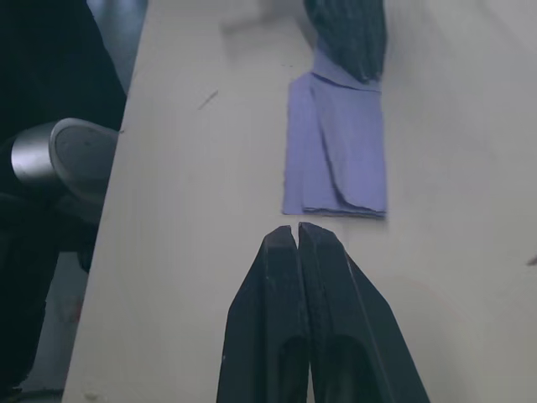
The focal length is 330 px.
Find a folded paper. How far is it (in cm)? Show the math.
Position in the image: (336, 150)
Opposite edges: (288, 126), (383, 129)
Size in pixels = sqrt((383 - 288)^2 + (129 - 126)^2) = 95 px
Actual size ≈ 4.4 cm
Depth = focal length * actual size / size in pixels = 330 * 4.4 / 95 = 15.3 cm
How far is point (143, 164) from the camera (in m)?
0.15
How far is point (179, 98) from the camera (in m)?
0.17
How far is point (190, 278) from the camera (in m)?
0.12
